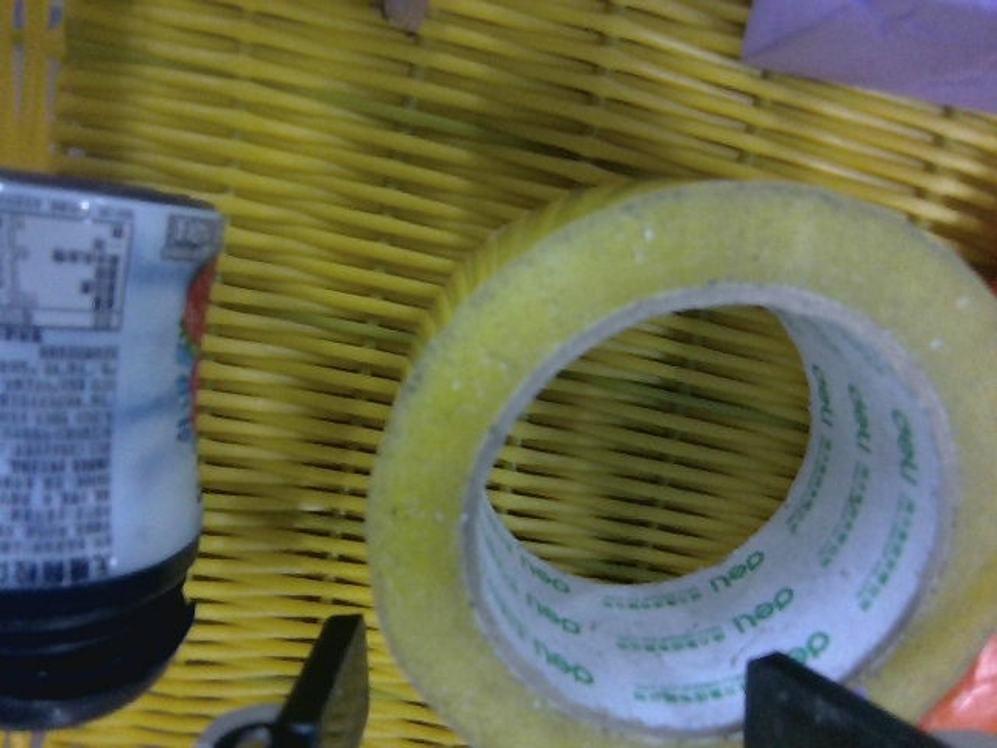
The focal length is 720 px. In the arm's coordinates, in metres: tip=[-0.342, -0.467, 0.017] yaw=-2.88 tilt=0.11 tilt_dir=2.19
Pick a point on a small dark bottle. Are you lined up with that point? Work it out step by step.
Small dark bottle: at (94, 469)
Where the gripper would land: (555, 634)
Offset right in the picture: about -0.077 m
Offset up in the picture: about 0.053 m
Picture right, in the arm's axes = (cos(yaw), sin(yaw)) = (cos(-2.88), sin(-2.88)) = (-0.966, -0.259)
Picture up, in the arm's axes = (-sin(yaw), cos(yaw)) = (0.259, -0.966)
Move = offset right * picture right + offset up * picture up = -0.077 * (-0.966, -0.259) + 0.053 * (0.259, -0.966) = (0.088, -0.031) m
Goal = tip + move = (-0.342, -0.467) + (0.088, -0.031) = (-0.254, -0.498) m
Distance to move = sqrt(0.088^2 + (-0.031)^2) = 0.093 m
Lined up (within 0.02 m)? 0.093 >= 0.02, so no
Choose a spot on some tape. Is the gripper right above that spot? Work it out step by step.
Tape: at (623, 469)
Where the gripper would land: (555, 634)
Offset right in the picture: about 0.019 m
Offset up in the picture: about 0.031 m
Picture right, in the arm's axes = (cos(yaw), sin(yaw)) = (cos(-2.88), sin(-2.88)) = (-0.966, -0.259)
Picture up, in the arm's axes = (-sin(yaw), cos(yaw)) = (0.259, -0.966)
Move = offset right * picture right + offset up * picture up = 0.019 * (-0.966, -0.259) + 0.031 * (0.259, -0.966) = (-0.010, -0.035) m
Goal = tip + move = (-0.342, -0.467) + (-0.010, -0.035) = (-0.352, -0.502) m
Distance to move = sqrt((-0.010)^2 + (-0.035)^2) = 0.036 m
Lined up (within 0.02 m)? 0.036 >= 0.02, so no
